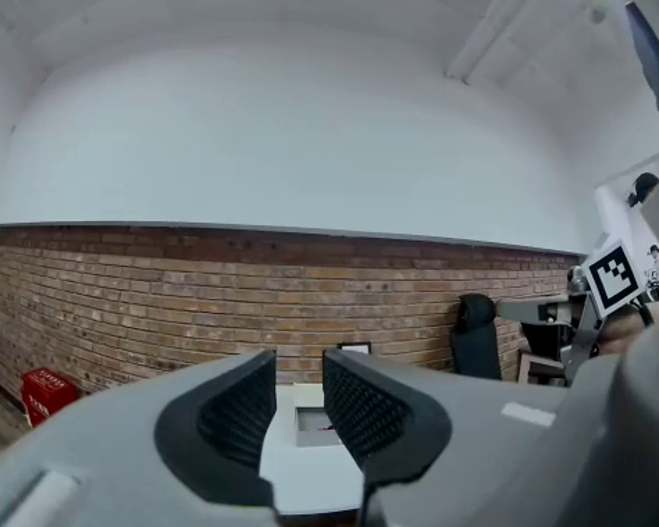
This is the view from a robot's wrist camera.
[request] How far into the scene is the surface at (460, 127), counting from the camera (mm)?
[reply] roughly 1117 mm
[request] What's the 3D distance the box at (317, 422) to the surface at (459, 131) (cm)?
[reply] roughly 167.3 cm
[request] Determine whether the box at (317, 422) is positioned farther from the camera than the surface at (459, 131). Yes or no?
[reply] no
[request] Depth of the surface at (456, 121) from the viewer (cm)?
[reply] roughly 111.7 cm
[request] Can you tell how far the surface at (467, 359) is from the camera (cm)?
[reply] roughly 86.8 cm
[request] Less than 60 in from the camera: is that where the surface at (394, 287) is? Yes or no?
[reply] yes
